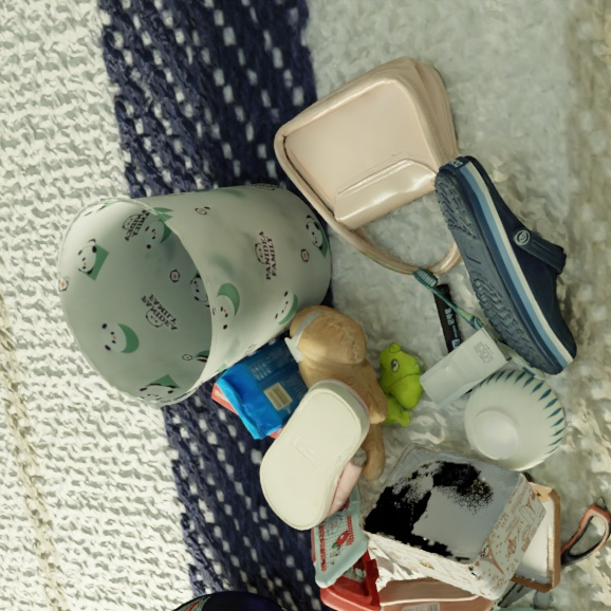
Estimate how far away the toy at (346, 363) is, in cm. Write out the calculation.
Opposite edges: (305, 307), (380, 474)
Actual size ≈ 22.0 cm
Size in pixels = √((380 − 305)² + (474 − 307)²) = 183 px
Focal length ≈ 970 px
Distance from the camera = focal length × actual size / size in pixels = 970 × 22.0 / 183 = 116.6 cm
